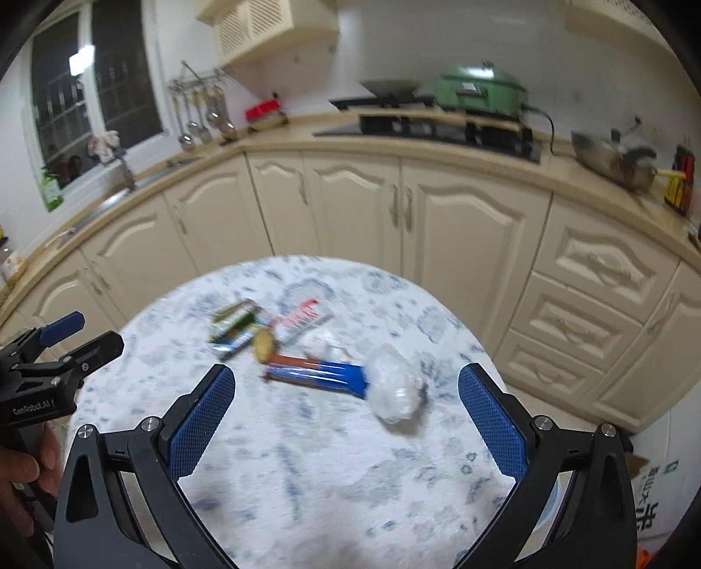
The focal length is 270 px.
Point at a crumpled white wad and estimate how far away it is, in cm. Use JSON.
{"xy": [393, 388], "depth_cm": 19.9}
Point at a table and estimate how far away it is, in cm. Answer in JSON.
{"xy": [307, 482], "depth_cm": 18.3}
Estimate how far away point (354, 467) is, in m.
0.190
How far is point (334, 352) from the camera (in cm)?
26.5
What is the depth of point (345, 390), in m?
0.244
